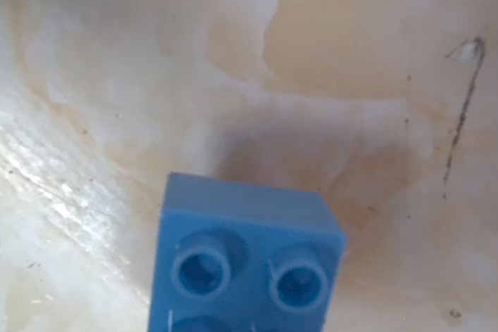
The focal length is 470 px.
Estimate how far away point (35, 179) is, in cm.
11.4
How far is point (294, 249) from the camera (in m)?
0.08
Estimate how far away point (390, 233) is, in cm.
12.0
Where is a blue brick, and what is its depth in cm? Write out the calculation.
Position in the image: (251, 244)
Endpoints: (151, 292), (325, 314)
Span in pixels = √((325 - 151)² + (314 - 292)²) = 175 px
Physical span ≈ 3.1 cm
Distance = focal length · physical span / span in pixels = 470 · 3.1 / 175 = 8.3 cm
